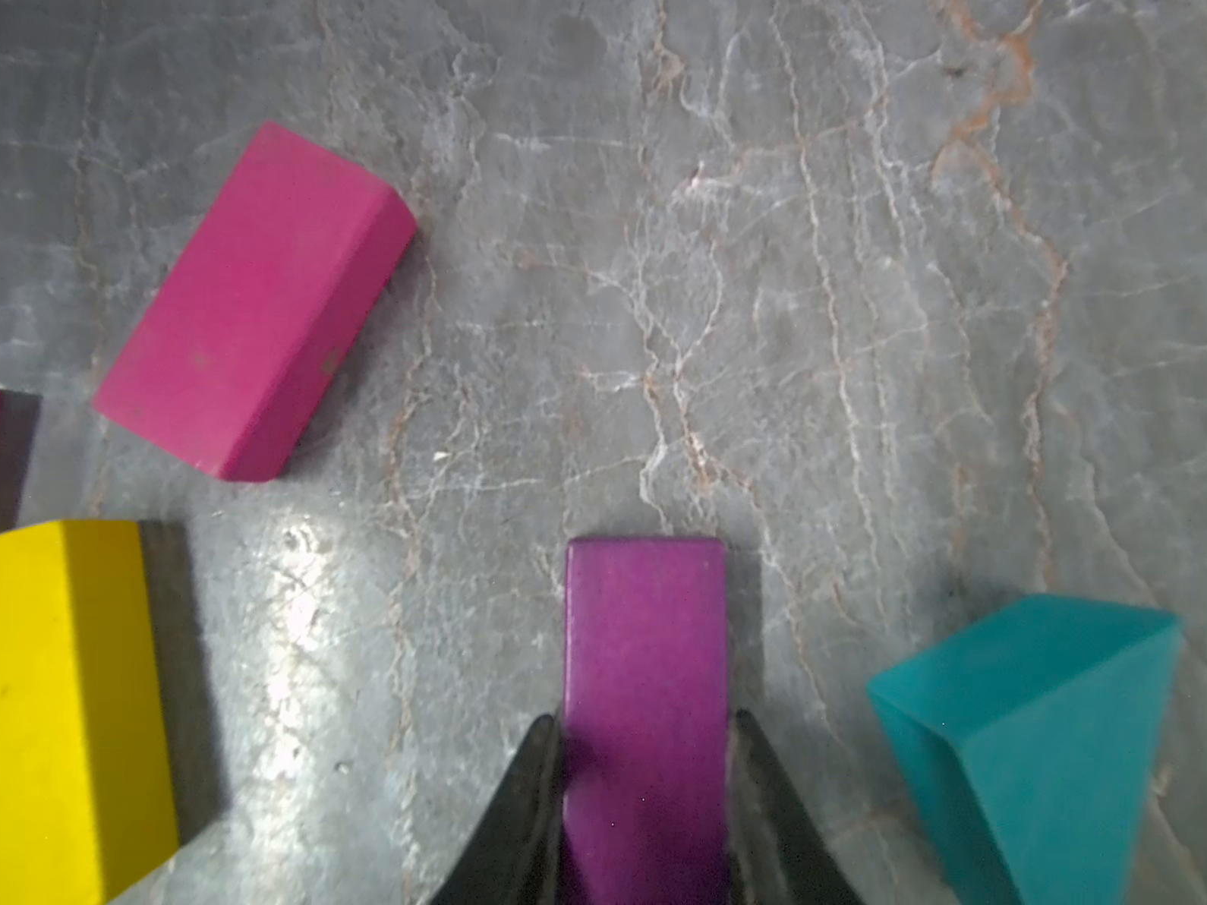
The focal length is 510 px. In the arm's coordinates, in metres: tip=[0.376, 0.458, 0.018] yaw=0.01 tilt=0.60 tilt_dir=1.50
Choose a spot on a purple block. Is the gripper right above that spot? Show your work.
Purple block: pixel (644, 616)
Going straight down, the gripper lands at: (644, 738)
Gap right in the image: about 0.000 m
Gap up in the image: about 0.022 m
Image right, in the arm's axes = (cos(yaw), sin(yaw)) = (cos(0.01), sin(0.01)) = (1.000, 0.010)
Image up, in the arm's axes = (-sin(yaw), cos(yaw)) = (-0.010, 1.000)
Move = gap right * image right + gap up * image up = 0.000 * (1.000, 0.010) + 0.022 * (-0.010, 1.000) = (0.000, 0.022) m
Target = tip + move = (0.376, 0.458) + (0.000, 0.022) = (0.376, 0.480) m
Distance to move = sqrt(0.000^2 + 0.022^2) = 0.022 m
Lined up (within 0.02 m)? 0.022 >= 0.02, so no
